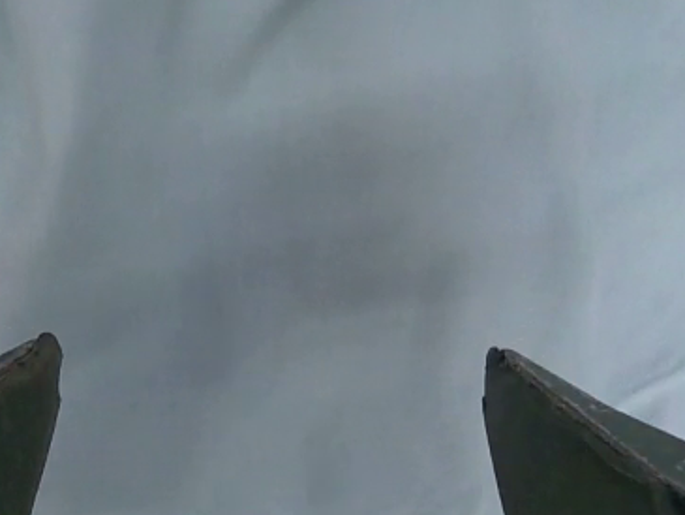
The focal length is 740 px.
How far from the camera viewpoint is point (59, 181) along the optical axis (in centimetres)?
21.5

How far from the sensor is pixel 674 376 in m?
0.311

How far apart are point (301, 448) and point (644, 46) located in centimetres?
20.0

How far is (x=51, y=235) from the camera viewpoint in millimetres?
216

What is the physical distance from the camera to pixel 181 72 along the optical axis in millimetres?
226

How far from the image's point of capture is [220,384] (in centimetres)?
23.9

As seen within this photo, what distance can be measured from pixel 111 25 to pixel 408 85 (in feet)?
0.325

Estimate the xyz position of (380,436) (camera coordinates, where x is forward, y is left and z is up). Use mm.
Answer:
(262, -13, -64)

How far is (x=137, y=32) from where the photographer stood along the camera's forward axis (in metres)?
0.220

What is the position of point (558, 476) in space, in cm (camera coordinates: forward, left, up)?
(10.7, -3.1, -3.2)

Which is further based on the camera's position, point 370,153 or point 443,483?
point 443,483

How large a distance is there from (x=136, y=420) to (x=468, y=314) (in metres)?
0.123

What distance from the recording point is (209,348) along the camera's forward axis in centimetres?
23.7

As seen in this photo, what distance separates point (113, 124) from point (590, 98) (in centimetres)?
17.5

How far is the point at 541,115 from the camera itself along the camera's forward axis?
27.5 centimetres

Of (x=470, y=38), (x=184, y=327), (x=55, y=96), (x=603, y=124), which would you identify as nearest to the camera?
(x=55, y=96)

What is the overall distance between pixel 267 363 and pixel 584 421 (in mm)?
154

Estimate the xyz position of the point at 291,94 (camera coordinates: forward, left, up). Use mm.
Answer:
(239, 17, 53)

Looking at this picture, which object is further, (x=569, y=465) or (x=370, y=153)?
(x=370, y=153)

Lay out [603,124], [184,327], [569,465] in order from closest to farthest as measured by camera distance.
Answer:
[569,465] → [184,327] → [603,124]

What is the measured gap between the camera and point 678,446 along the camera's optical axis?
0.097 metres

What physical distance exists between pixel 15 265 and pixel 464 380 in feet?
0.525
